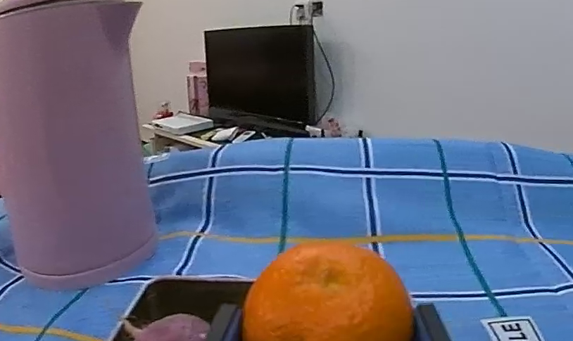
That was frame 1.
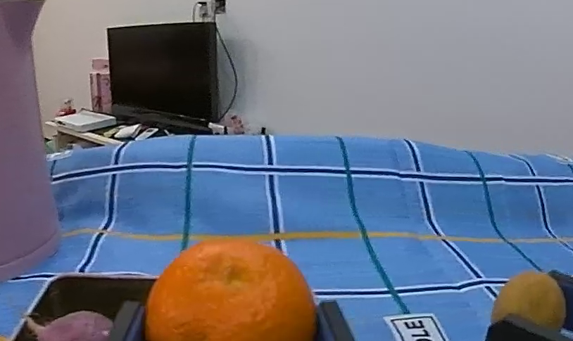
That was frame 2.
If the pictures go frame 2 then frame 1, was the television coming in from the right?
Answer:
No.
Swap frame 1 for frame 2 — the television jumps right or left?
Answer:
Left.
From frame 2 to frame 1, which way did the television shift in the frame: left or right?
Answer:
Right.
